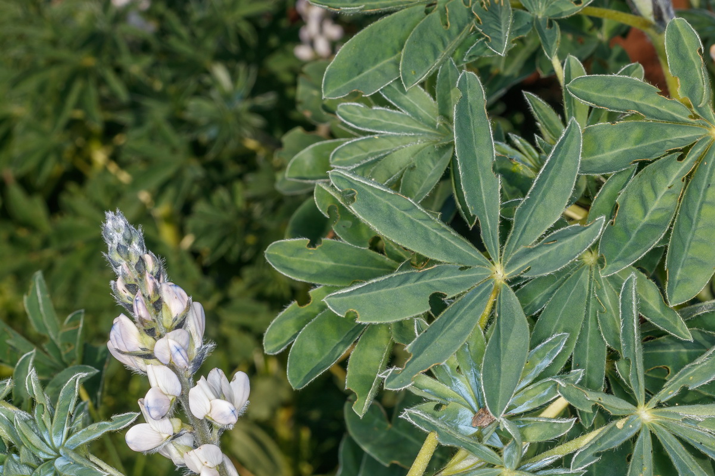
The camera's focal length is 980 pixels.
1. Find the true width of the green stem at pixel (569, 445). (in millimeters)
Approximately 3 millimetres
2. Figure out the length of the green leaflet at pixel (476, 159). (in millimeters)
Approximately 53 millimetres
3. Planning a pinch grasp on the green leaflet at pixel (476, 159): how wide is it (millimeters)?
Approximately 11 millimetres
